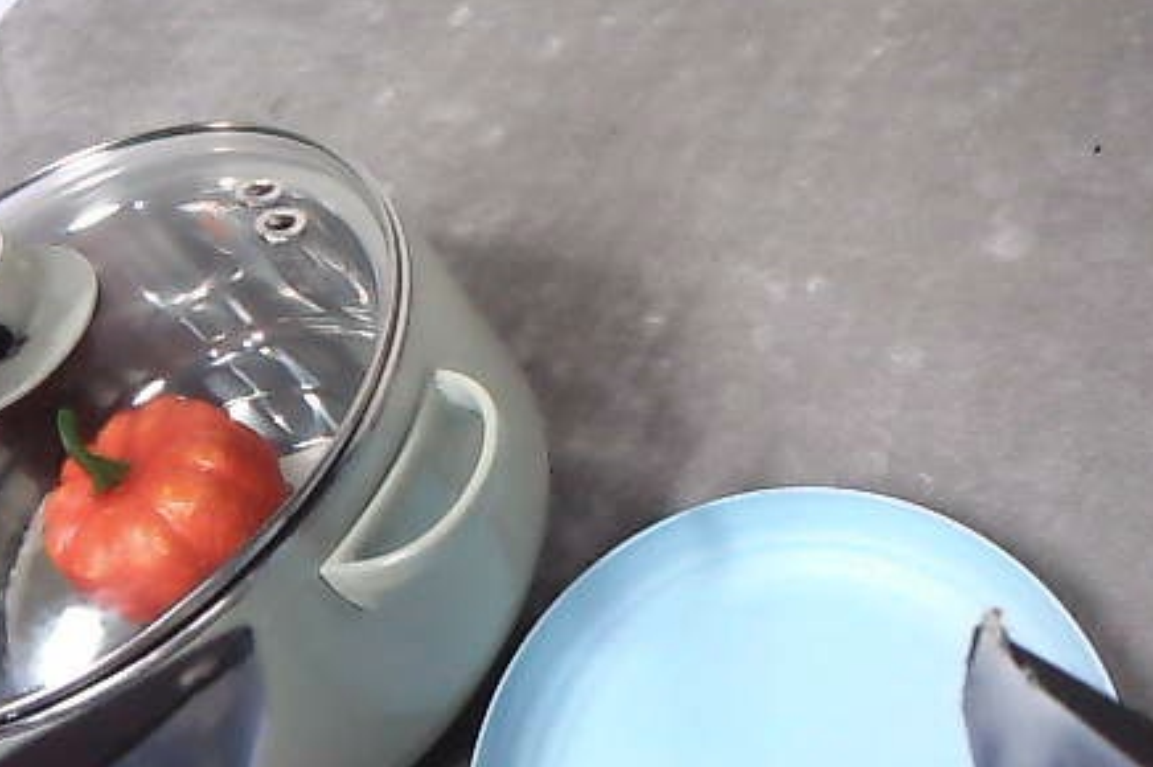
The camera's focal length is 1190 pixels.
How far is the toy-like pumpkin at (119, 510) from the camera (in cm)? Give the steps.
Real size ≈ 7.1 cm
Edge pixels: (61, 569), (220, 410)
Size in the image = √((220 − 61)² + (569 − 410)²) = 225 px
Distance from the camera = focal length × real size ÷ size in the image = 1190 × 7.1 ÷ 225 = 37.6 cm
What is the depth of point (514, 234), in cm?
57.0
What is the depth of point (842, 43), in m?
0.567
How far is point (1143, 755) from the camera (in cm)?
10.0
